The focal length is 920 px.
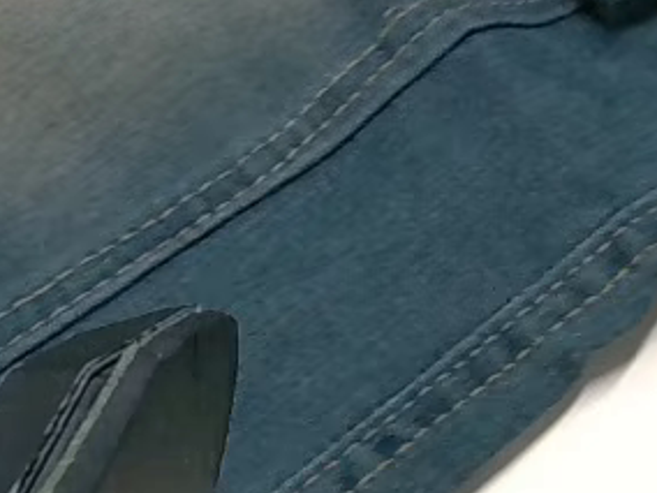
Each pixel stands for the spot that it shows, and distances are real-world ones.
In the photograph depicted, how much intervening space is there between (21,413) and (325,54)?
0.162 m

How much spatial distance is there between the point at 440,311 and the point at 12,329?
0.086 m

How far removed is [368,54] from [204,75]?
3.8cm

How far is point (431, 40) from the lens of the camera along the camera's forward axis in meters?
0.221

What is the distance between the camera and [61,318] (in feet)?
0.643

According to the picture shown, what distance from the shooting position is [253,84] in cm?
21.9

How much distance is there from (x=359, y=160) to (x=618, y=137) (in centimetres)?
6.0

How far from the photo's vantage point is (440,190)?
20.7 centimetres

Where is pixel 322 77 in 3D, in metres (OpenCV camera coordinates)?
(-0.001, -0.040, 0.221)

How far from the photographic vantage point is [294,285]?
19.8cm

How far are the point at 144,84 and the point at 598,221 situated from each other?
0.106 metres

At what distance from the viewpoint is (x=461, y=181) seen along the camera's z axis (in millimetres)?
208

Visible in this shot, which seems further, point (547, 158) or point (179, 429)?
point (547, 158)

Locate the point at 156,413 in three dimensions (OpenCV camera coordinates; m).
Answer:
(-0.014, 0.014, 0.077)

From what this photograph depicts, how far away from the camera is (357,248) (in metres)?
0.202

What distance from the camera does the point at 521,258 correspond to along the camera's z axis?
197 mm

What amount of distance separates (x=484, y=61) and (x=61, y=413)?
0.169 metres

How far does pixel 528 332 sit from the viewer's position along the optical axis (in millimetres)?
188

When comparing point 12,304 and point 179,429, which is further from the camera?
point 12,304

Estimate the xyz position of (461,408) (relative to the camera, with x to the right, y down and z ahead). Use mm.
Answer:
(27, 33, 184)
